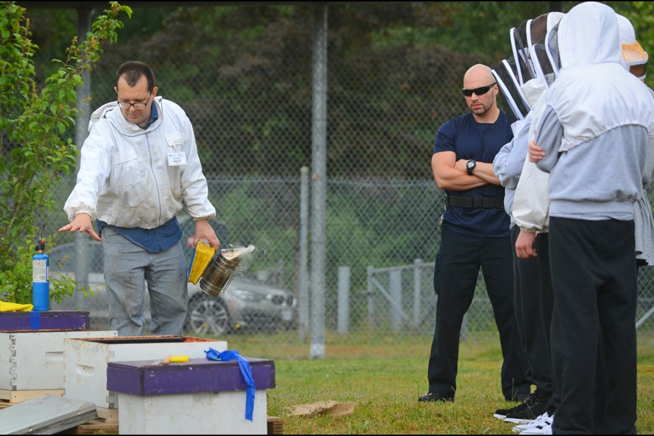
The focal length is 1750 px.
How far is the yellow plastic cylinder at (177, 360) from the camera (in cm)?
753.5
